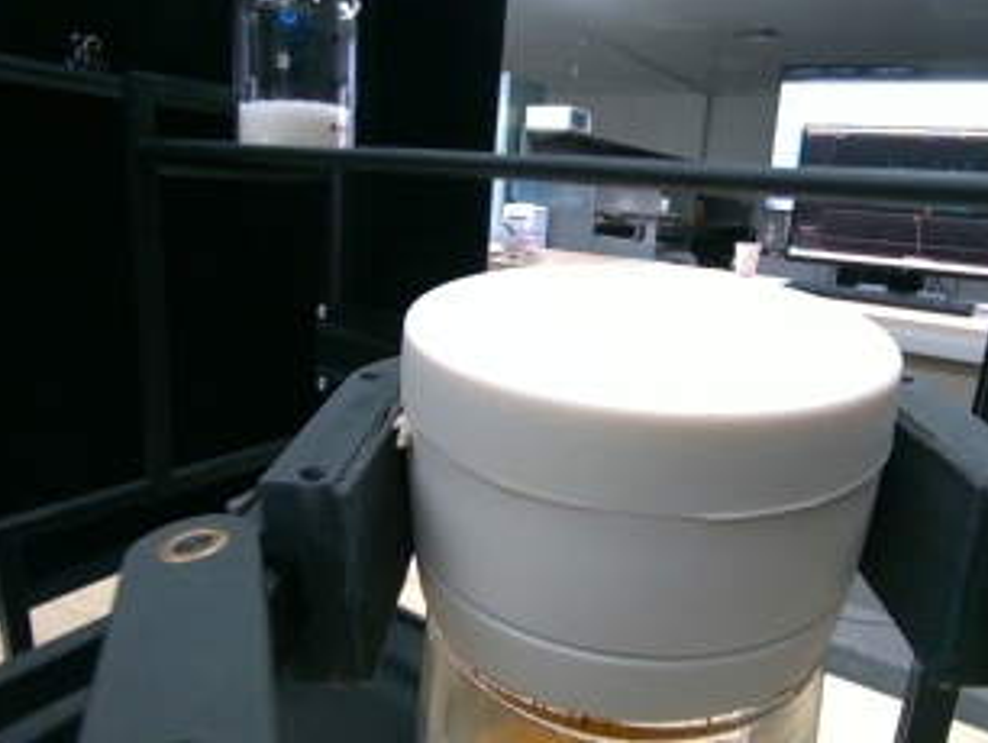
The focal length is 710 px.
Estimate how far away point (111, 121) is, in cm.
109.1
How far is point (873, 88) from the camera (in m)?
4.227
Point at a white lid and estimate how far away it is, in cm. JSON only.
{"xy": [647, 453], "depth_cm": 6.4}
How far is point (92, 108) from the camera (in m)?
1.062
